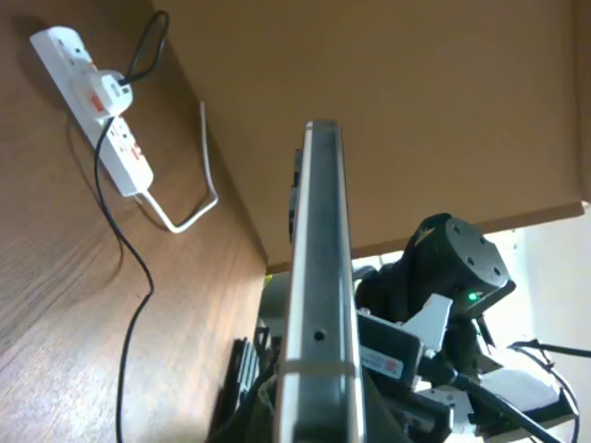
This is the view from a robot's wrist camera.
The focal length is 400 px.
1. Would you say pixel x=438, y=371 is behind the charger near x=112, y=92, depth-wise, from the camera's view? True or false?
False.
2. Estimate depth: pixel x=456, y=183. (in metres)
Pixel x=456, y=183 lies at roughly 0.898 m from the camera.
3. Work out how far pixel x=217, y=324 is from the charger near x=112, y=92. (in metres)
The charger near x=112, y=92 lies at a distance from pixel x=217, y=324 of about 0.402 m.
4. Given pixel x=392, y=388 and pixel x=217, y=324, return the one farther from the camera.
Measured from the camera, the farther of pixel x=392, y=388 and pixel x=217, y=324 is pixel x=217, y=324.
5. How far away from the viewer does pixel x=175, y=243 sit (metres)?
The camera sees pixel x=175, y=243 at a depth of 0.641 m.
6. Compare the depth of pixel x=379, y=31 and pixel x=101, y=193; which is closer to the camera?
In the comparison between pixel x=379, y=31 and pixel x=101, y=193, the closer to the camera is pixel x=101, y=193.
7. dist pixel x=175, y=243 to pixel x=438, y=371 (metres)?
The estimated distance from pixel x=438, y=371 to pixel x=175, y=243 is 0.517 m.
